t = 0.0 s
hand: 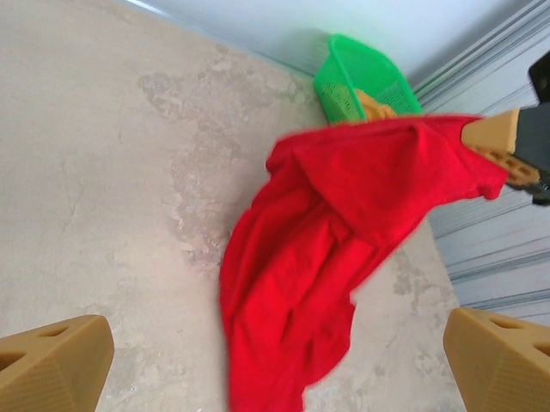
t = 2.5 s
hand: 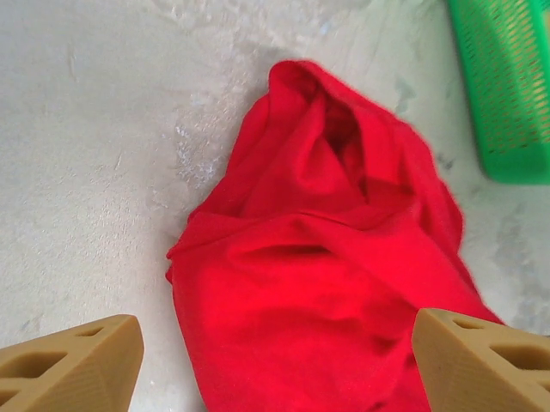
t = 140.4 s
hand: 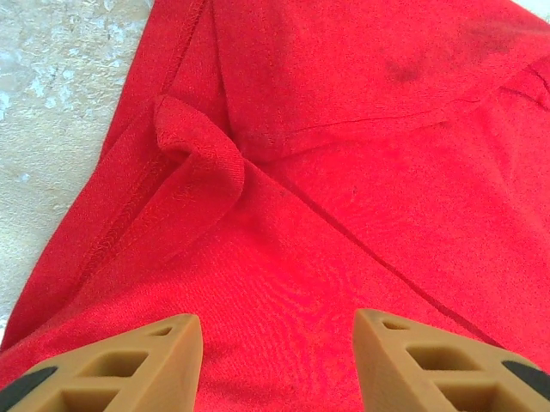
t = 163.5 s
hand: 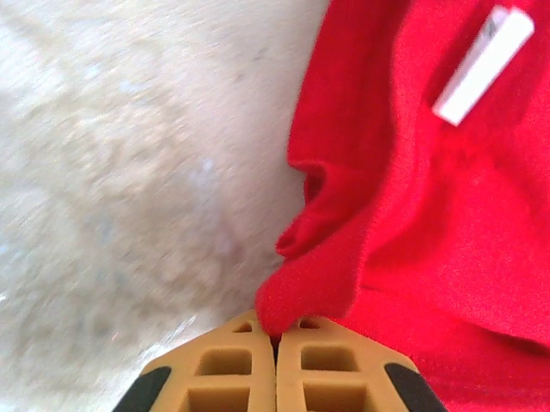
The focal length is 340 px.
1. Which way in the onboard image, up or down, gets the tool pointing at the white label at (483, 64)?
Up.
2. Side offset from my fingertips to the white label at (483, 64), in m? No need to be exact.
Right by 0.07 m.
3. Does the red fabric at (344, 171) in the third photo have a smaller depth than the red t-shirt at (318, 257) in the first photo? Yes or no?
Yes.
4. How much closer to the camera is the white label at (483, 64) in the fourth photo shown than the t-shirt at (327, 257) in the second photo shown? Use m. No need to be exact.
0.07 m.
